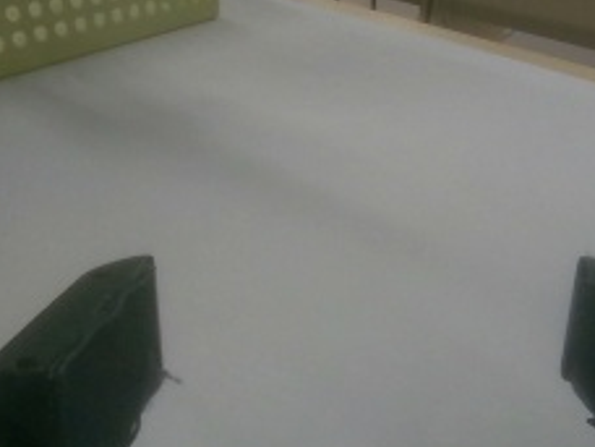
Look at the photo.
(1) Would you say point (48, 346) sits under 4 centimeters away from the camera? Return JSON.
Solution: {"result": false}
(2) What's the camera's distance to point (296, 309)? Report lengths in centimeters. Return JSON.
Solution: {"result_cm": 20.6}
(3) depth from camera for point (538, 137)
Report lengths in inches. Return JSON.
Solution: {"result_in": 12.9}
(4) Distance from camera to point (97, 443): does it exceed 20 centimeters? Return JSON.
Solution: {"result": false}
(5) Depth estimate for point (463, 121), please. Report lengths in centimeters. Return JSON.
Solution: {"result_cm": 34.1}
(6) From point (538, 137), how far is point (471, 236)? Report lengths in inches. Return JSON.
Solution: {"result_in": 4.6}
